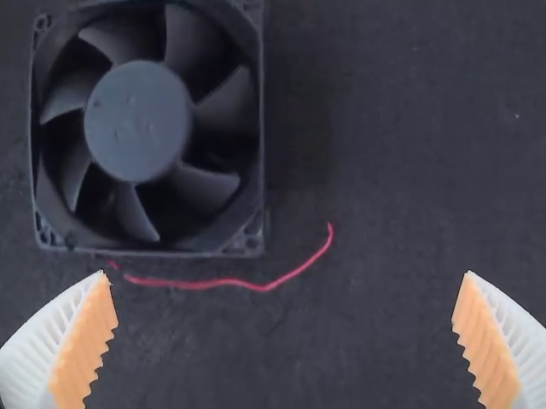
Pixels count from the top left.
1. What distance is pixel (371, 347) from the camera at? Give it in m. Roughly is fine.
About 0.20 m
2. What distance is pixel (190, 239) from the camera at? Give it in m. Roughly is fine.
About 0.16 m
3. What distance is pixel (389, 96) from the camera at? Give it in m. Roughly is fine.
About 0.18 m
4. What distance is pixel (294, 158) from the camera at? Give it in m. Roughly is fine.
About 0.19 m
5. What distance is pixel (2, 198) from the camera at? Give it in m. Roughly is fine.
About 0.19 m
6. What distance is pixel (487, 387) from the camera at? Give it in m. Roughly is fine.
About 0.09 m
